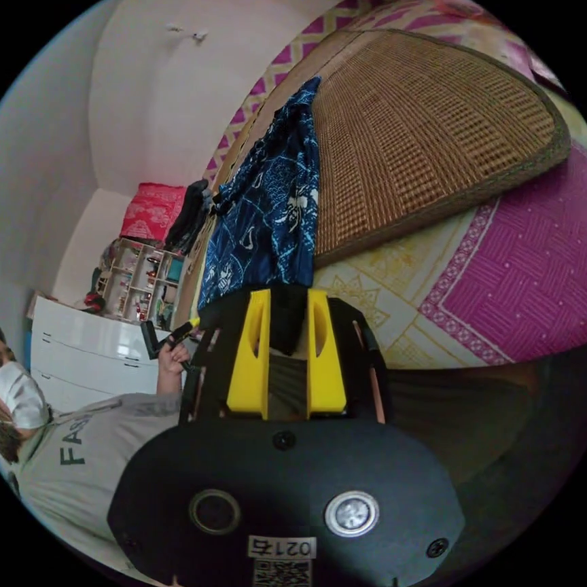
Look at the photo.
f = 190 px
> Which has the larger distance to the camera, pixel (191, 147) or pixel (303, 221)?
pixel (191, 147)
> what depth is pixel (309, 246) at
0.276 meters
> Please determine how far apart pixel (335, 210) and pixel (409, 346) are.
0.203 meters
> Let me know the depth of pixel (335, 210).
0.260 meters
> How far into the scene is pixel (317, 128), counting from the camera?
0.374 meters
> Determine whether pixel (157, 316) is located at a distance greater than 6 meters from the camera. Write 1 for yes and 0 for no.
0
